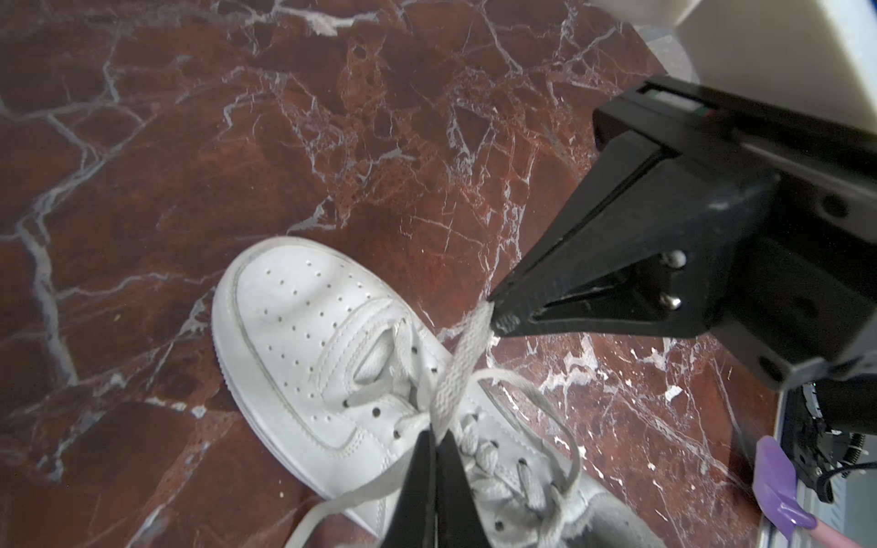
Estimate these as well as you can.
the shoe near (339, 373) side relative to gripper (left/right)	left
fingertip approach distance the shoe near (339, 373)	43 millimetres
